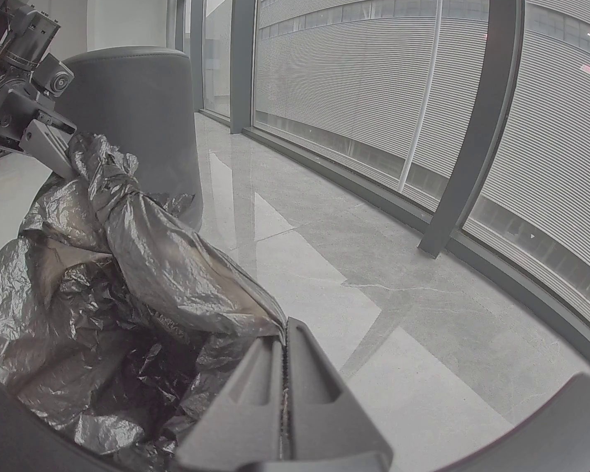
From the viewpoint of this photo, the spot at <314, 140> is 962 millimeters away.
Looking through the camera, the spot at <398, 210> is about 671 millimeters away.
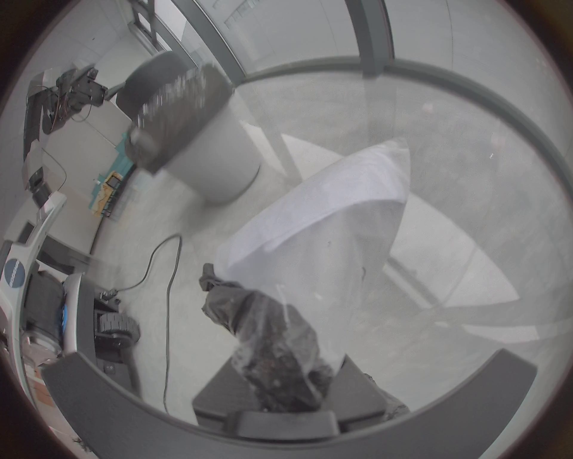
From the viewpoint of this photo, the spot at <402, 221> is 199 millimeters away.
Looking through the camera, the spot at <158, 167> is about 217 millimeters away.
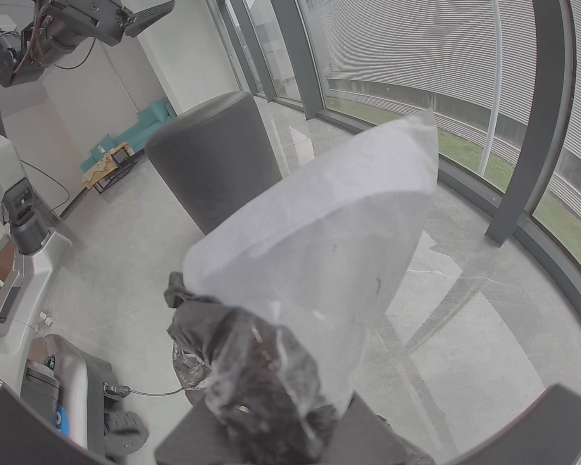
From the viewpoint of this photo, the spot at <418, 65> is 530 millimeters away.
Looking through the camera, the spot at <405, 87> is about 653 millimeters away.
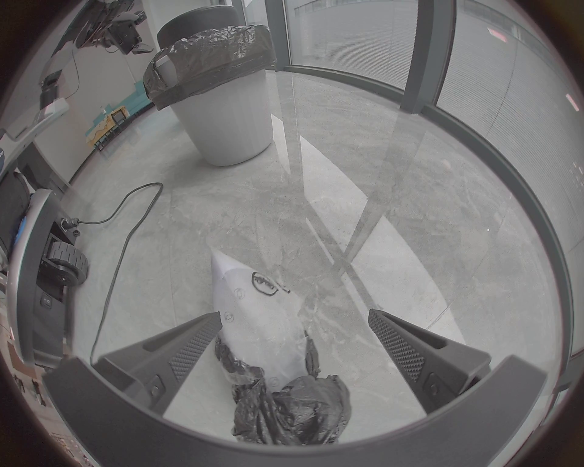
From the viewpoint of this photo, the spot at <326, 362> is 141 millimeters away.
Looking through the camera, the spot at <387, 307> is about 160 millimeters away.
